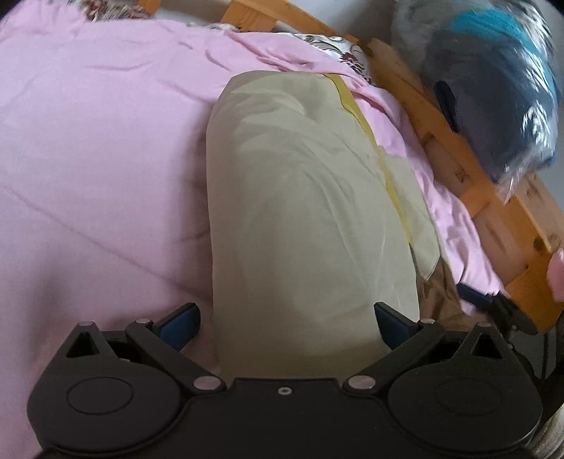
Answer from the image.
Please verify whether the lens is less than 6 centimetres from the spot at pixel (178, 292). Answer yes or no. no
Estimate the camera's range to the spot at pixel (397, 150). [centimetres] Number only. 42.2
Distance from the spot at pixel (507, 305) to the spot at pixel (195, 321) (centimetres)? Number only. 30.9
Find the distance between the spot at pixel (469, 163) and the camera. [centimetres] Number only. 41.5
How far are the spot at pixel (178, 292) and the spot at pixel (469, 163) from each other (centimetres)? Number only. 52.5
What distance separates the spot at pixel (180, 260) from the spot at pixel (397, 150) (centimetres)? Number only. 40.7
